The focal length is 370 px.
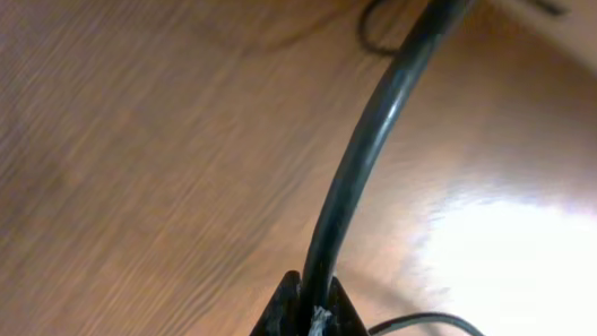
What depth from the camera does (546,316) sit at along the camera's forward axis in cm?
29.8

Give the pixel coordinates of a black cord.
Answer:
(364, 143)

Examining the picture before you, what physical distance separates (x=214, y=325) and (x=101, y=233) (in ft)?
0.347

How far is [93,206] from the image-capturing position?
0.272 m

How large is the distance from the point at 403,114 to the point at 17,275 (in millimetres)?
308

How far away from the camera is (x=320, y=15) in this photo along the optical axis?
0.294m

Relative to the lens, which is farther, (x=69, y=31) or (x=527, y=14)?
(x=527, y=14)

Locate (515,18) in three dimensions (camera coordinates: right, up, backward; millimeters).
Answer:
(189, 131, -308)

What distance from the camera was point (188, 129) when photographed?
28.0 centimetres

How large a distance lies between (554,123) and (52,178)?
1.326ft

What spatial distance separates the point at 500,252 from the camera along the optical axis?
29.6cm

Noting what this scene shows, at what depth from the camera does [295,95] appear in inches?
11.35

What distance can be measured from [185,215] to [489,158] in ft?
0.813

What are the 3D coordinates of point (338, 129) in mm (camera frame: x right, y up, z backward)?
(32, 31, -290)

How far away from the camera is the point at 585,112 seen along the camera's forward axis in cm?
31.0

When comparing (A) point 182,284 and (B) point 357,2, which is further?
(B) point 357,2

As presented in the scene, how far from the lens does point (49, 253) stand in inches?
10.55
